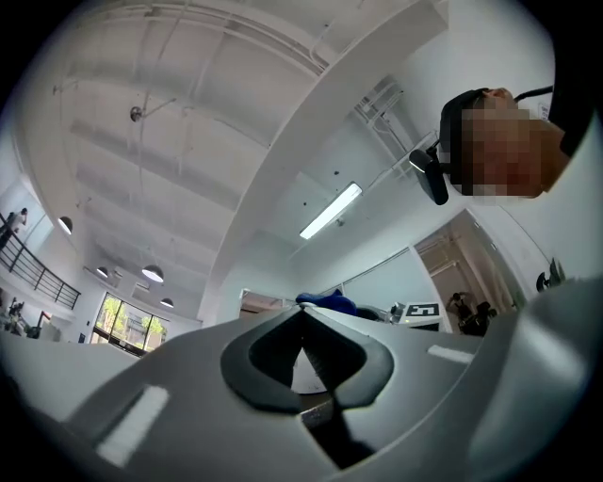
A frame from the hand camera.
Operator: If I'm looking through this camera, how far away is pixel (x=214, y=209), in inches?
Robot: 107.5 in
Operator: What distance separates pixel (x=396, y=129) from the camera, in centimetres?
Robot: 153.2 cm
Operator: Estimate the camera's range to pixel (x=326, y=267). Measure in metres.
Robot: 3.047 m
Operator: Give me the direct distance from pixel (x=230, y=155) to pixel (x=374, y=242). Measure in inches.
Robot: 115.2 in
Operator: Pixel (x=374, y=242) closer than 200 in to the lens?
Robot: yes
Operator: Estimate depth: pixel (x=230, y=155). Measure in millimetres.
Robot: 2021 mm
